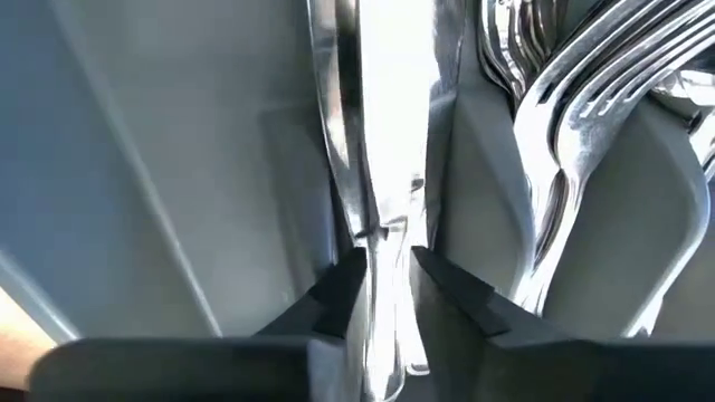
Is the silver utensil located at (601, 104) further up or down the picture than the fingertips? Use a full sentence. The silver utensil located at (601, 104) is further up in the picture.
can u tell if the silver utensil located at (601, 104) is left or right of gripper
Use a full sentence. The silver utensil located at (601, 104) lies to the gripper's right.
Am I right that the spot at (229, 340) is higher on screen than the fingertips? No.
